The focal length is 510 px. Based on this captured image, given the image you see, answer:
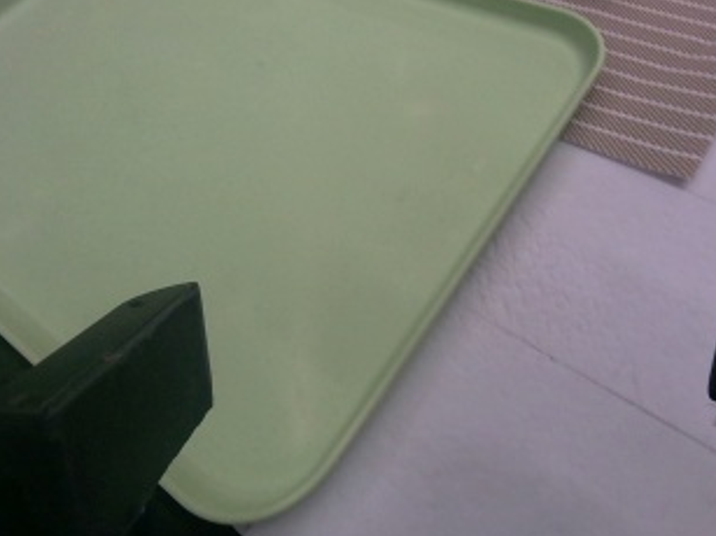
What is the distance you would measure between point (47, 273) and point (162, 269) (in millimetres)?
56

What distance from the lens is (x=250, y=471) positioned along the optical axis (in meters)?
0.18

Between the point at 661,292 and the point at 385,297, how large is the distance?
10.4cm

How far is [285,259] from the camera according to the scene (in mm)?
219

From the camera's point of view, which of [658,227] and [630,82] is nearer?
[658,227]

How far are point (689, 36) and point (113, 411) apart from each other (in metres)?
0.29

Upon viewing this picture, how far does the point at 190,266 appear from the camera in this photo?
0.23 m

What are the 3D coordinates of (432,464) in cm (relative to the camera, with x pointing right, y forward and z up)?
(2.5, 16.7, -6.6)

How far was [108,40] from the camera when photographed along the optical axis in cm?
32.9

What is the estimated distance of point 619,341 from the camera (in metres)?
0.17

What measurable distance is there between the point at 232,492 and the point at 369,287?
0.287 ft

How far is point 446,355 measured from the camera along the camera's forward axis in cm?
18.4

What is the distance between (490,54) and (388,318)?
0.490 ft

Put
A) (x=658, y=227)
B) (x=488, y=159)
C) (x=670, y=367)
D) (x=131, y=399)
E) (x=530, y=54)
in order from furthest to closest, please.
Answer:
(x=530, y=54)
(x=488, y=159)
(x=658, y=227)
(x=670, y=367)
(x=131, y=399)

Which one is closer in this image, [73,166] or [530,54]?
[530,54]

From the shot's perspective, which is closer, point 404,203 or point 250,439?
point 250,439

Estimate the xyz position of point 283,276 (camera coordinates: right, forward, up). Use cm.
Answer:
(-3.0, 21.5, -0.3)

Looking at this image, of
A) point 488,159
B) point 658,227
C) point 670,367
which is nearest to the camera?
point 670,367

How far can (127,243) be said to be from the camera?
24.3cm

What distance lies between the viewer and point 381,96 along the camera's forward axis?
0.25 meters

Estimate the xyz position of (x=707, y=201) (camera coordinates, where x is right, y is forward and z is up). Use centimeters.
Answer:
(14.1, 18.9, 2.7)

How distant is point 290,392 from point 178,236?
3.76 inches

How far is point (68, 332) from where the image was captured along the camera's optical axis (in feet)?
0.74
